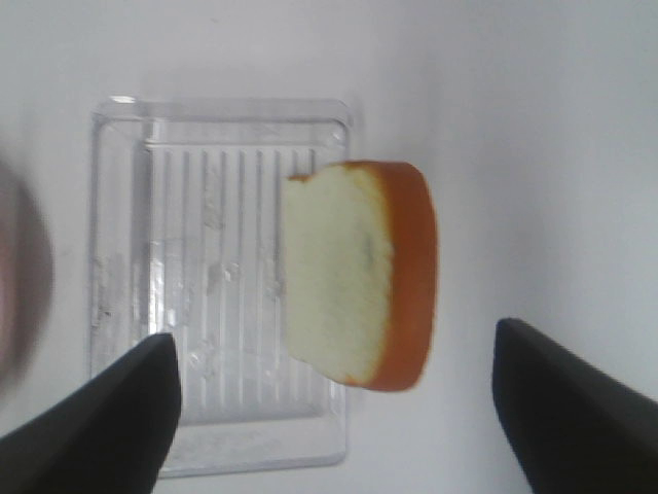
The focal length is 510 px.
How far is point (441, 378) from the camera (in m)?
0.334
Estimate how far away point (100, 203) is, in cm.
31.2
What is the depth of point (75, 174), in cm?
31.1
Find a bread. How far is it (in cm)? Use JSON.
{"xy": [360, 221], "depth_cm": 21.4}
